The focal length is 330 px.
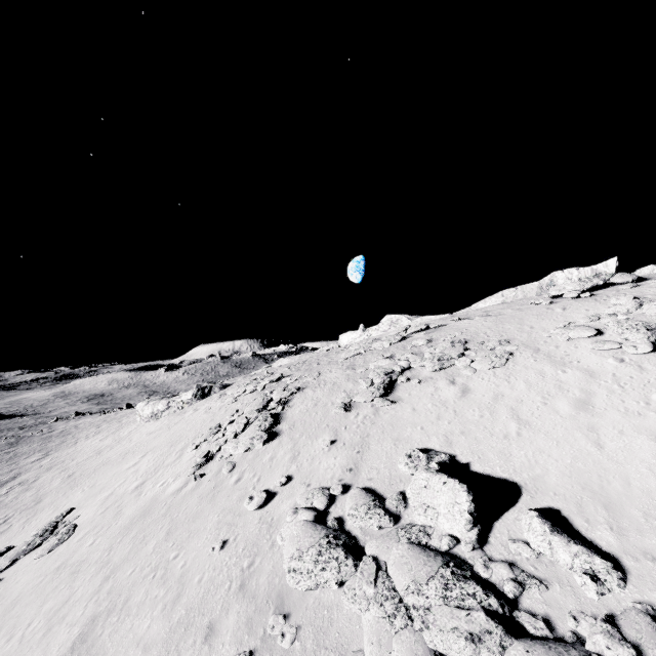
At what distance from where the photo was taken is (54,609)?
12094 mm

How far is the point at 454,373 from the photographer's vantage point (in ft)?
57.7

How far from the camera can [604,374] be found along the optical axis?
44.4 ft

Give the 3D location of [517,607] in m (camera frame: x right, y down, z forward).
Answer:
(4.26, 6.29, 7.39)

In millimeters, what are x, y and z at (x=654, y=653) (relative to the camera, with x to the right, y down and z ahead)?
(5937, 5918, 5965)

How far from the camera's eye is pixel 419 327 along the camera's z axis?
26.5 meters

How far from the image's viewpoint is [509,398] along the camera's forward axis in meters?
14.3

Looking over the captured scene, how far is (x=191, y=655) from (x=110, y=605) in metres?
4.66

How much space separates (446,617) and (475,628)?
605mm

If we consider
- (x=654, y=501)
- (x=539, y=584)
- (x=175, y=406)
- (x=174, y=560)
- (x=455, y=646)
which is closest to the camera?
(x=455, y=646)

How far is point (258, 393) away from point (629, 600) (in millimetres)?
23982

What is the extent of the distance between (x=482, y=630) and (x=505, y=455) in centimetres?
589

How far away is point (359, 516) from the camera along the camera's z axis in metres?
10.8

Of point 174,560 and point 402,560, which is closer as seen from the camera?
point 402,560

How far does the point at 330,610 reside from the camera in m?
8.55

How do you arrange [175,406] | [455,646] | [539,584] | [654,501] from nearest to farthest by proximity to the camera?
1. [455,646]
2. [539,584]
3. [654,501]
4. [175,406]

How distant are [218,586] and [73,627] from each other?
17.8ft

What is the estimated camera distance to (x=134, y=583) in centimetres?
1168

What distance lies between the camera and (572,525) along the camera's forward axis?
8758 mm

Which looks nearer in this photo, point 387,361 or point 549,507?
point 549,507

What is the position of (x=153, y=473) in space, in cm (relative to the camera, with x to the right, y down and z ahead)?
(-1086, 902, 2039)

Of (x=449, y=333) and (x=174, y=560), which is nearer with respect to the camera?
(x=174, y=560)

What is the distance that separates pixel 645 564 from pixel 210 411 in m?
27.8
